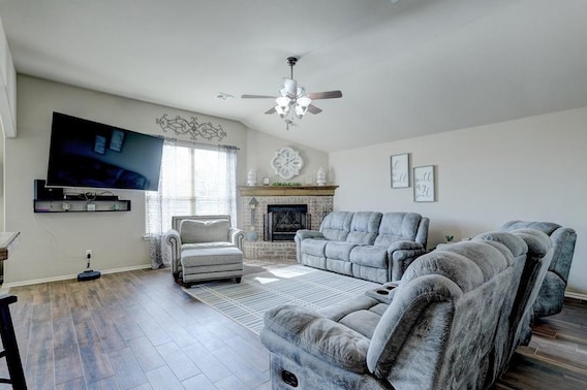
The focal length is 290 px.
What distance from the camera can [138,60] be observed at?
3.70m

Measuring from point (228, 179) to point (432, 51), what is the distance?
438cm

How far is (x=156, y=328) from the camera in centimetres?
273

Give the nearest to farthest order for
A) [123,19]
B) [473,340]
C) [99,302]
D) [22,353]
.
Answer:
[473,340]
[22,353]
[123,19]
[99,302]

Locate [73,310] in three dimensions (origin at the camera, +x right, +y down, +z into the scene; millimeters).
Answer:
(-2417, 1275, 3207)

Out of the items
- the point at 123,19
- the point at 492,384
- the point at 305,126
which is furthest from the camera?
the point at 305,126

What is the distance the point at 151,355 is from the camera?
2255 mm

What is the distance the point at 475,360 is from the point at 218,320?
2293 millimetres

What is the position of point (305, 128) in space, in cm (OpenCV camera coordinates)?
(25, -137, 596)

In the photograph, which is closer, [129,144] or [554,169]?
[554,169]

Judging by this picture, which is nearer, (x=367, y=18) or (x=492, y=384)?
(x=492, y=384)

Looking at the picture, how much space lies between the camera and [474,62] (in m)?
3.28

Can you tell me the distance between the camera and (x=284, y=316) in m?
1.40

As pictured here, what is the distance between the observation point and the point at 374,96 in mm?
4386

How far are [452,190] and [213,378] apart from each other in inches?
171

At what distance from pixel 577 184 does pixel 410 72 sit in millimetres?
2500

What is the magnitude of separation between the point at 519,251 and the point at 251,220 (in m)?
5.36

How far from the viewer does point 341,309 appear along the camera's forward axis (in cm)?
191

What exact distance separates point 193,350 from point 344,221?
3.66m

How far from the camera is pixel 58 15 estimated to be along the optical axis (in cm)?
285

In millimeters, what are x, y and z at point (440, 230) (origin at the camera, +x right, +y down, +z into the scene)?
(2483, 604, 4747)

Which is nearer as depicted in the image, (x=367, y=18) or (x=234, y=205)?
(x=367, y=18)

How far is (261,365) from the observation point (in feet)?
6.87
